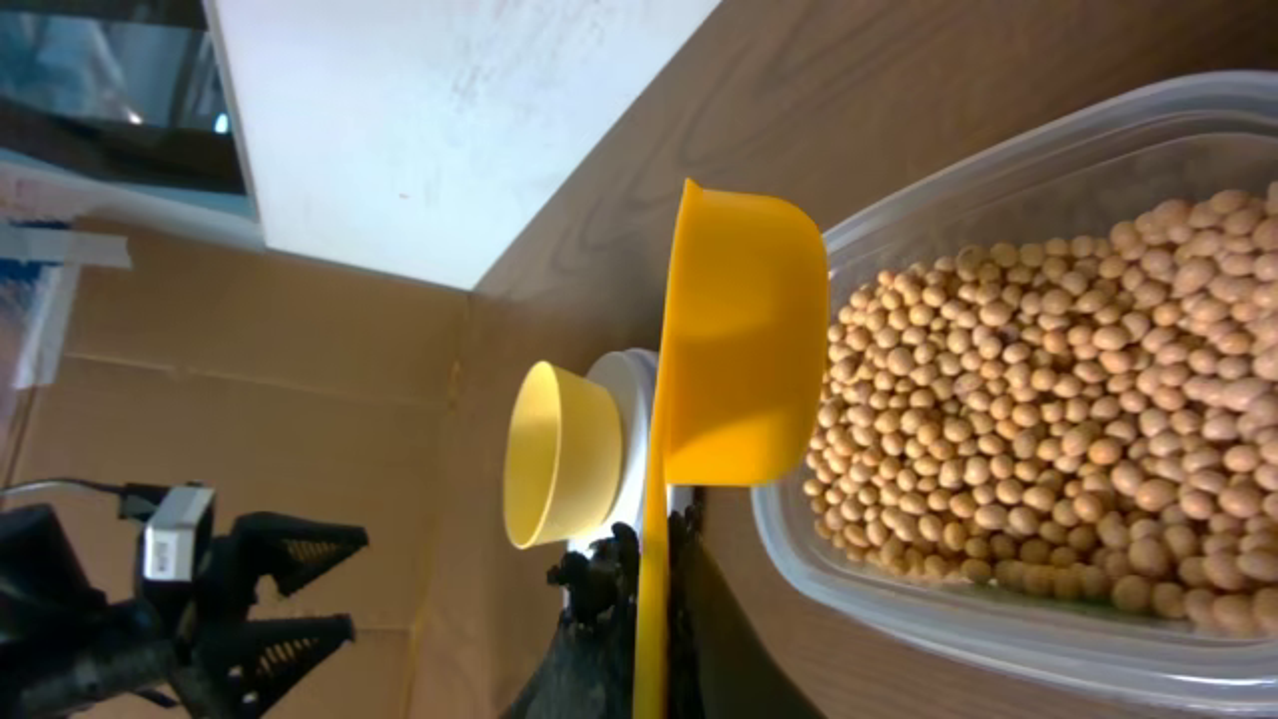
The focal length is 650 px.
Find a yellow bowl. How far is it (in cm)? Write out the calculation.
Pixel: (562, 480)
Edge pixels: (554, 540), (573, 375)
Span in pixels = sqrt((573 - 554)^2 + (540 - 375)^2) = 166 px
Actual span ≈ 9.8 cm
Depth = focal length * actual span / span in pixels = 650 * 9.8 / 166 = 38.4 cm
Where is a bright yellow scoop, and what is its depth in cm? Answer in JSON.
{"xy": [747, 290], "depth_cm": 11.2}
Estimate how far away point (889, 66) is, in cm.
30.5
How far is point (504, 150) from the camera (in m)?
0.716
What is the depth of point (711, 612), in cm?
7.0
